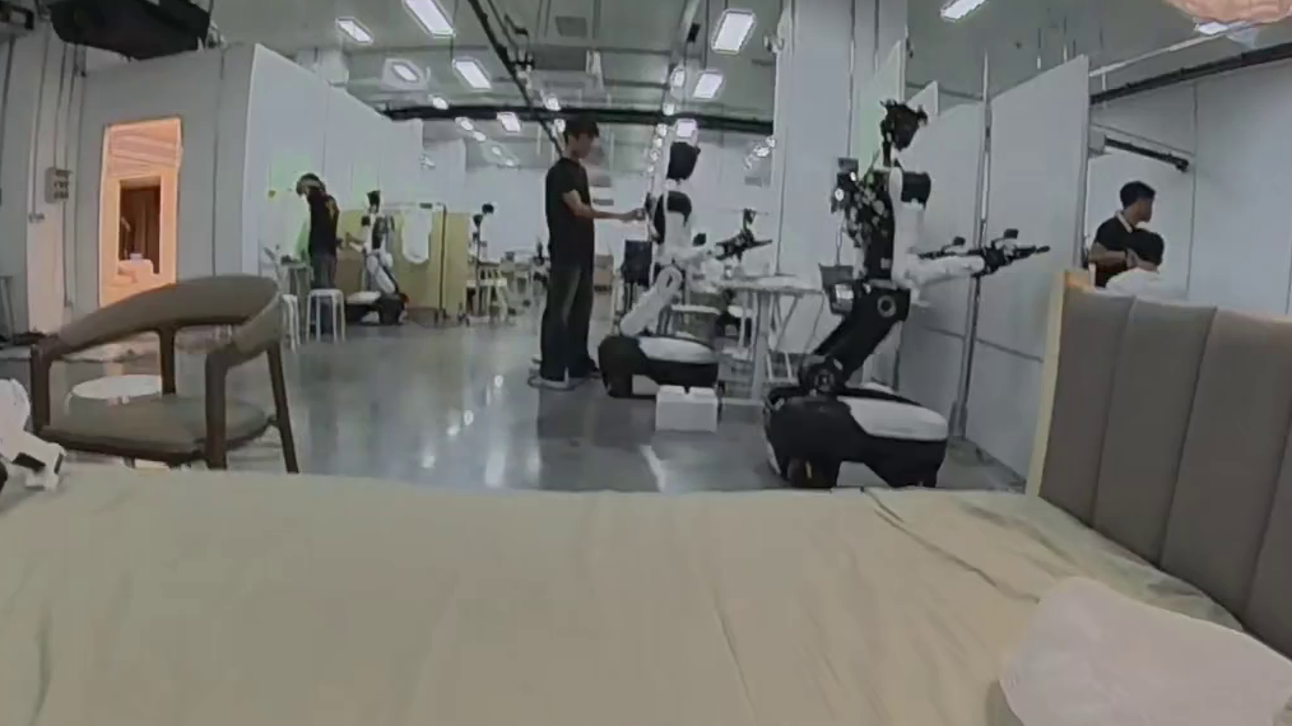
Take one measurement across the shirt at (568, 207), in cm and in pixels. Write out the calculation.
Real span ≈ 66.1 cm
Endpoints: (565, 155), (572, 262)
Apparent span = √((572 − 565)² + (262 − 155)²) = 107 px
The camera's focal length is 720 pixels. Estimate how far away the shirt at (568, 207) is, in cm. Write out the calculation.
Distance = focal length × real span ÷ apparent span = 720 × 66.1 ÷ 107 = 444.8 cm
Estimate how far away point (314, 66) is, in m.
6.96
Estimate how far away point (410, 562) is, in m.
0.77
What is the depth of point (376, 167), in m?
7.16
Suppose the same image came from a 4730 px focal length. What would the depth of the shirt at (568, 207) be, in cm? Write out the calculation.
Distance = focal length × real span ÷ apparent span = 4730 × 66.1 ÷ 107 = 2922.0 cm
